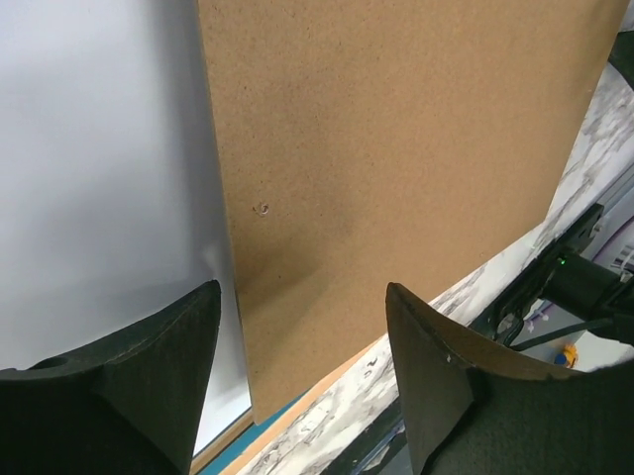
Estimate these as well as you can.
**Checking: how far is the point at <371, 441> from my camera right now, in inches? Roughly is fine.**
Roughly 15in

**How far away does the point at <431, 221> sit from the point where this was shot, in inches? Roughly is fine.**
Roughly 9in

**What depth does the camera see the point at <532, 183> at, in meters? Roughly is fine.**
Roughly 0.30m

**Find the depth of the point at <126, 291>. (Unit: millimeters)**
Roughly 143mm

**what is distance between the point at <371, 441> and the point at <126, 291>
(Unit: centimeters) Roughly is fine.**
Roughly 32cm

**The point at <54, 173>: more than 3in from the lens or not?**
Yes

